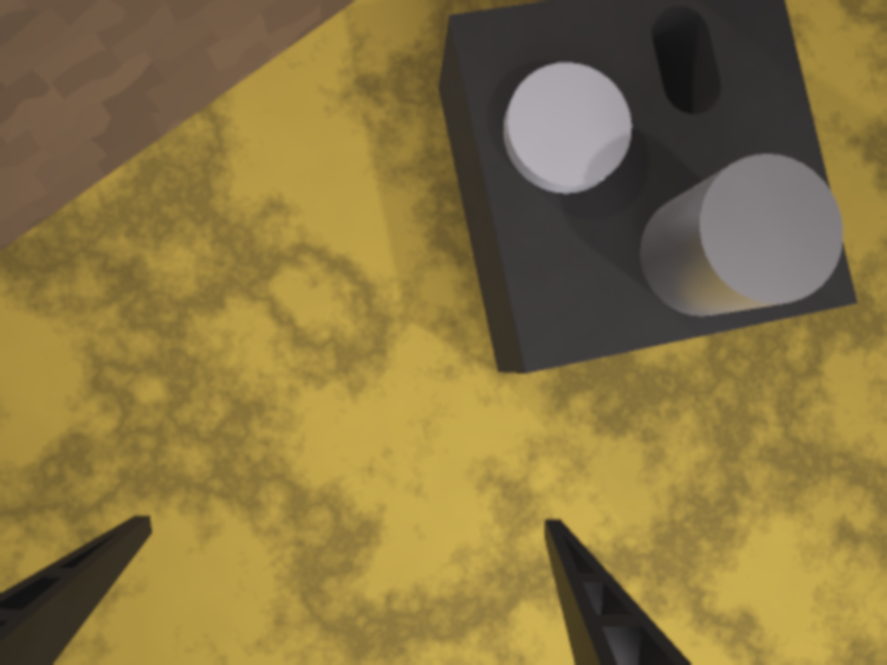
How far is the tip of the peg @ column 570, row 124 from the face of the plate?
0.8 cm
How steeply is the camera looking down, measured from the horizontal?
84 deg
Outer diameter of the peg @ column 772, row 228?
4.9 cm
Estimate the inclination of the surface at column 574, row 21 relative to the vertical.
90 deg
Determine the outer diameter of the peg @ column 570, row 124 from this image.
4.9 cm
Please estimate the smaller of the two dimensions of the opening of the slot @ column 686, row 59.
2.5 cm
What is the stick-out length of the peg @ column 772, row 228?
4.3 cm
